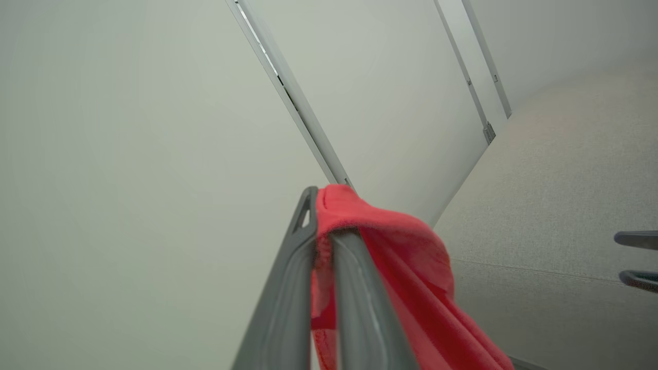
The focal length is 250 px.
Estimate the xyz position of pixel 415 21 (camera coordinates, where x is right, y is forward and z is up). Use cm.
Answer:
(39.6, 113.1, 71.4)

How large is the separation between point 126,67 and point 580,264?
858mm

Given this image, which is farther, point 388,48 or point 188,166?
point 388,48

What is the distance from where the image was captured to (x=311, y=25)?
0.77m

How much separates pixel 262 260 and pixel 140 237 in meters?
0.26

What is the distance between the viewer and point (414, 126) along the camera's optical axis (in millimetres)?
1041

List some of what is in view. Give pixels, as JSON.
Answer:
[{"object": "red fabric", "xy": [401, 256]}]

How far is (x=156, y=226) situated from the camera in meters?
0.48

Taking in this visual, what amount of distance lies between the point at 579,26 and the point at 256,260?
1.47 metres

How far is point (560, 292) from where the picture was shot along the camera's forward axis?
357 millimetres

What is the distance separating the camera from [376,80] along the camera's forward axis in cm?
92.4

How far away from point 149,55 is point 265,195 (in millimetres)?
388

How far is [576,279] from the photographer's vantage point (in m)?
0.34

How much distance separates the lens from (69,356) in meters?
0.38

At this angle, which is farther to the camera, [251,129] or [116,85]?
[251,129]

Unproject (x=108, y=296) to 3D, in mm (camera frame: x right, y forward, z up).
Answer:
(-394, 425, -214)

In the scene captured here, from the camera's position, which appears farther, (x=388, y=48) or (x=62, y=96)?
(x=388, y=48)

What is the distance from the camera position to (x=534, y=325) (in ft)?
1.30
